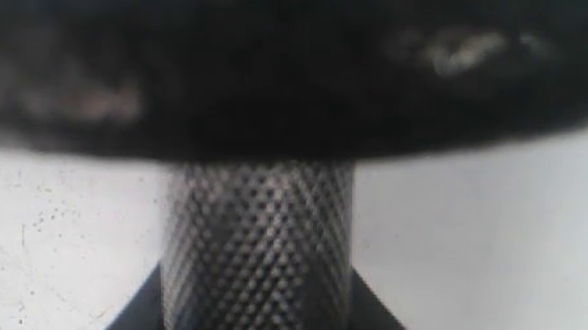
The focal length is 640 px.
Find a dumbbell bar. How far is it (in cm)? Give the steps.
Position in the image: (258, 276)
Endpoints: (163, 317), (347, 317)
Size in the image = 347 - 163 = 184 px
Actual size ≈ 2.5 cm
Distance from the camera = focal length * actual size / size in the image = 640 * 2.5 / 184 = 8.7 cm
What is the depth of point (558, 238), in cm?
15.0
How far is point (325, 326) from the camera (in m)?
0.085
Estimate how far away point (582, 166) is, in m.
0.148
